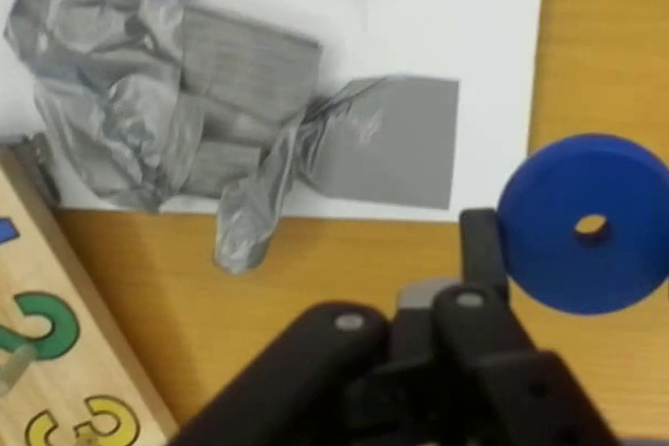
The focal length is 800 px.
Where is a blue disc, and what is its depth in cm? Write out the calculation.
Position in the image: (589, 266)
Endpoints: (591, 135), (591, 313)
Apparent span = 313 - 135 = 178 px
Real span ≈ 3.6 cm
Depth = focal length × real span / apparent span = 800 × 3.6 / 178 = 16.2 cm
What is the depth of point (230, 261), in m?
0.265
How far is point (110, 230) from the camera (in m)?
0.293
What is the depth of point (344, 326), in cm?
11.6
